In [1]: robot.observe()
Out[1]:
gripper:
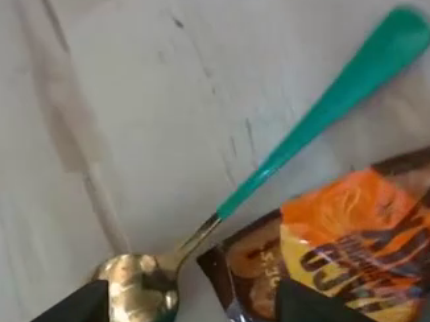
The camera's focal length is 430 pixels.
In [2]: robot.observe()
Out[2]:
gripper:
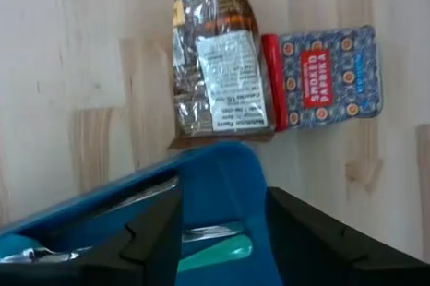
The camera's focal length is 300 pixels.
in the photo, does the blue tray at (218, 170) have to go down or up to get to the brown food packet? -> Up.
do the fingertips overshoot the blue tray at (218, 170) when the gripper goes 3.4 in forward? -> No.
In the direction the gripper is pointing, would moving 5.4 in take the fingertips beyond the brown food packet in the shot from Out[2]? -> Yes.
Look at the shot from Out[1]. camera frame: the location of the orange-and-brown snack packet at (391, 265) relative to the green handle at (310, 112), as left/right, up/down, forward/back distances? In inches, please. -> Right 0.9 in, then down 2.3 in, then back 0.6 in.
